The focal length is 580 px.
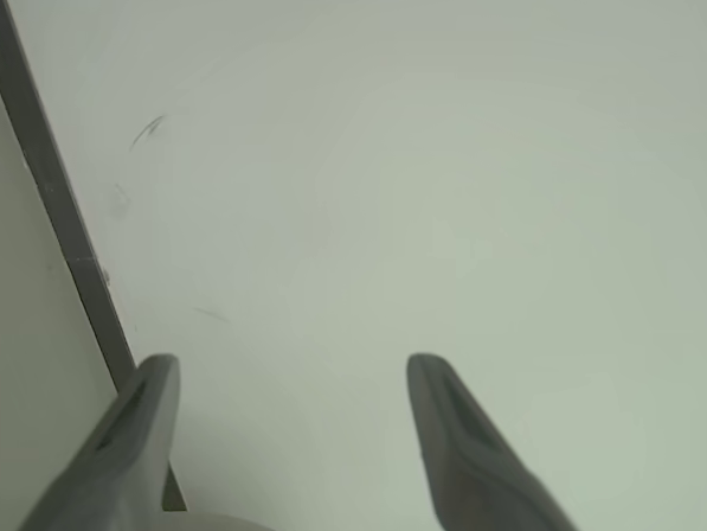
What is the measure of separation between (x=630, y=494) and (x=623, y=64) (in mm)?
608

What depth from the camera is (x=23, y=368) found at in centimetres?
67.9

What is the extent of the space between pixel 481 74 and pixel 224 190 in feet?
1.058

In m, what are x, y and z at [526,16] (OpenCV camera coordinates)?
(0.171, -0.247, 0.602)

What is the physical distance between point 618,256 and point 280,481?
613mm

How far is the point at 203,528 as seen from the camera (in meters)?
0.716

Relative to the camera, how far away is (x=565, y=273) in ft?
2.368

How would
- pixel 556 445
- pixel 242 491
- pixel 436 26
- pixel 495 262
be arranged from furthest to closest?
1. pixel 242 491
2. pixel 556 445
3. pixel 495 262
4. pixel 436 26

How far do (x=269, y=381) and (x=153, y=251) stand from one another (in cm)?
25.1

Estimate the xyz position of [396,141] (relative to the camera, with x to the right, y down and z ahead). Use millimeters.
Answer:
(47, -139, 671)

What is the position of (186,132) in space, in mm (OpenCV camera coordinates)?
(-198, -158, 687)

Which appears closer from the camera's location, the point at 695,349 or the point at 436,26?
the point at 436,26

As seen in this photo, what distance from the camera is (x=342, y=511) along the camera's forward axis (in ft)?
3.149

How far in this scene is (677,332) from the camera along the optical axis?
2.420 feet

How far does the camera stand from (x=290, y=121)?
0.671 metres

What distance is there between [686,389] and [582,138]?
367 millimetres

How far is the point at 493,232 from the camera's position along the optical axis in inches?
27.92

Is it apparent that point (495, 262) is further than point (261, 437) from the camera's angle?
No

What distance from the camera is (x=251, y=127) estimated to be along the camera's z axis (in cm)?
67.7

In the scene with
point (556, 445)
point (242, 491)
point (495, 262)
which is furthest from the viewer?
point (242, 491)

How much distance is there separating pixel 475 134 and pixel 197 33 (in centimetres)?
32.4

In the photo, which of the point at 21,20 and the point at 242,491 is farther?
the point at 242,491

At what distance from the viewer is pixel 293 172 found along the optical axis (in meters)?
0.698
